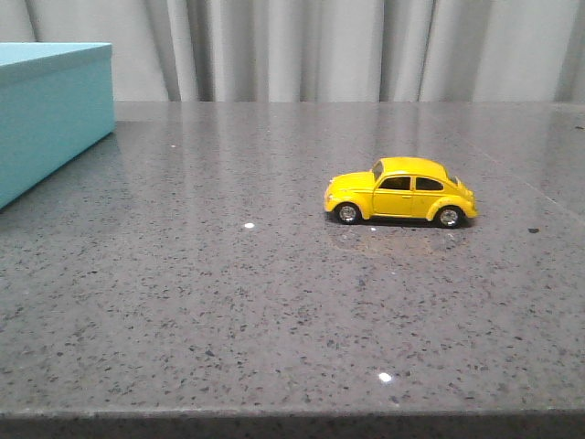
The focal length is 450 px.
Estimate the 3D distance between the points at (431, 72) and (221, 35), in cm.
34.8
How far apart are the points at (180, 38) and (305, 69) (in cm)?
22.3
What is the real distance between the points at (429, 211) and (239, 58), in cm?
56.3
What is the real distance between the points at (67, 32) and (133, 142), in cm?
20.1
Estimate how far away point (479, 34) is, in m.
0.77
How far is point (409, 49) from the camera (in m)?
0.72
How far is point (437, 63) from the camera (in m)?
0.73
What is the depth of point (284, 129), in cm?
76.9
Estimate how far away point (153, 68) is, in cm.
73.2
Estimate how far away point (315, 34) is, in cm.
78.9
